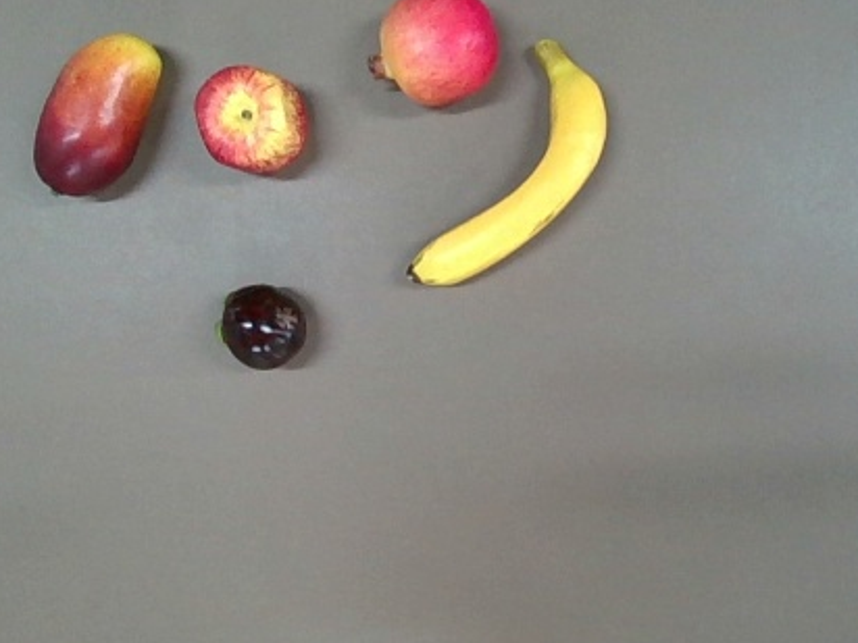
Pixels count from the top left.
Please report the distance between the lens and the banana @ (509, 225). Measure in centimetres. ~55.7 centimetres
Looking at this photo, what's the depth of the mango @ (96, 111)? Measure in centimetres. ~54.6 centimetres
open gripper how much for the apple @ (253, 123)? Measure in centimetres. ~7.6 centimetres
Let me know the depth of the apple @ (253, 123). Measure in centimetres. ~53.3 centimetres
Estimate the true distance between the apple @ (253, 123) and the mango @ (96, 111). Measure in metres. ~0.111 metres
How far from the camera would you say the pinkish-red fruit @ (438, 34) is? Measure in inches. ~20.1 inches
